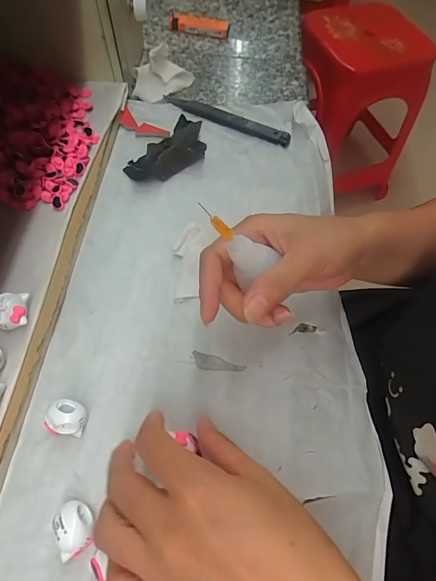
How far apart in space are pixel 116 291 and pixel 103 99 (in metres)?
0.217

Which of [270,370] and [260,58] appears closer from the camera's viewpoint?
[270,370]

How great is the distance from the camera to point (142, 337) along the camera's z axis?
275mm

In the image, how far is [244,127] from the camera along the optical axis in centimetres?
38.4

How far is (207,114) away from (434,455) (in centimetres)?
36.2

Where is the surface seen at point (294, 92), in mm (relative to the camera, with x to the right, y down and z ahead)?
(91, -236, 427)

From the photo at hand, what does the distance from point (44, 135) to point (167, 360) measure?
0.768ft

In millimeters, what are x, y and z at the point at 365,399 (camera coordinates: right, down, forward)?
(108, 80, 269)

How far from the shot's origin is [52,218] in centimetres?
30.2

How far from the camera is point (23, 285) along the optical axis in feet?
0.891

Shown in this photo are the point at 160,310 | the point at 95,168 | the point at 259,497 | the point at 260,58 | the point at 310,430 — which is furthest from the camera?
the point at 260,58

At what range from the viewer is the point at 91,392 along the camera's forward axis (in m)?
0.255

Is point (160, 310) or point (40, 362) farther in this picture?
point (160, 310)

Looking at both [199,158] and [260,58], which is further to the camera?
[260,58]

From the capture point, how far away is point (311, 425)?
25.3 cm

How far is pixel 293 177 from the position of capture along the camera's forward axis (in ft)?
1.180

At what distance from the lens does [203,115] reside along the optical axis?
1.272 ft

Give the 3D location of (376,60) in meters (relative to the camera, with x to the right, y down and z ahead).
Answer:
(0.417, -0.606, 0.942)

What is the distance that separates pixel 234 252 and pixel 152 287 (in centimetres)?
11.8

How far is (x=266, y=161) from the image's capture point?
37.1cm

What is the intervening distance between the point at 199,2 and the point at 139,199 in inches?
15.37

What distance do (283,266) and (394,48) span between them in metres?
1.071

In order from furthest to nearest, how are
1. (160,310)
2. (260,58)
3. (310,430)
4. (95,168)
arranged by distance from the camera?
(260,58)
(95,168)
(160,310)
(310,430)
